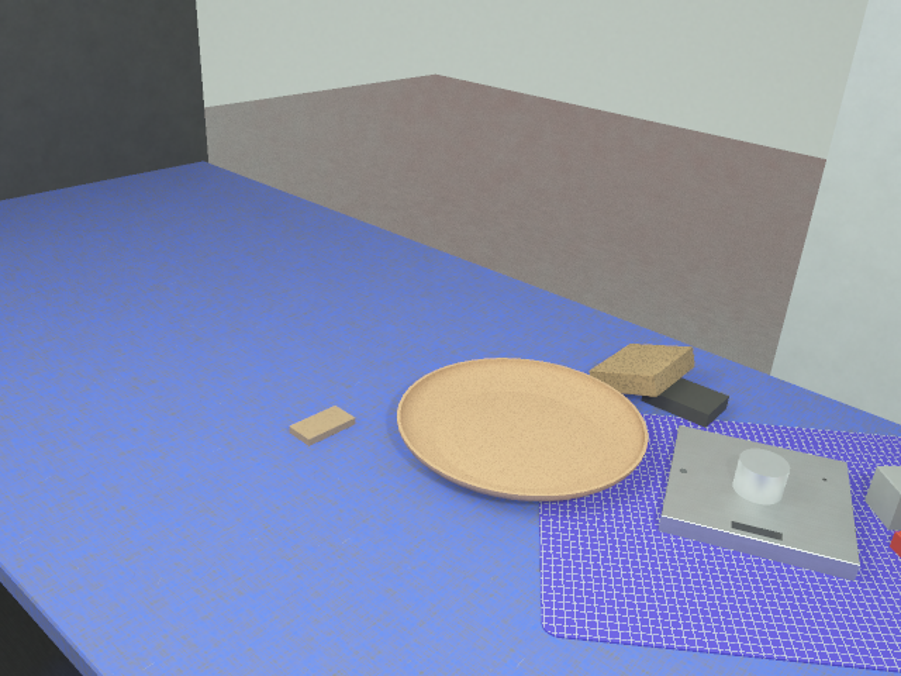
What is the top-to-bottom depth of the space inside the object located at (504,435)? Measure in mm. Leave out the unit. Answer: 23
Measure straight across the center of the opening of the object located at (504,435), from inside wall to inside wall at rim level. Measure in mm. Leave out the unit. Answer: 268
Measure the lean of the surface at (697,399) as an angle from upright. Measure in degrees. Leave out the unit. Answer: 90
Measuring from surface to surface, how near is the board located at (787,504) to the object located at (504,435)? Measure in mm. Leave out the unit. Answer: 29
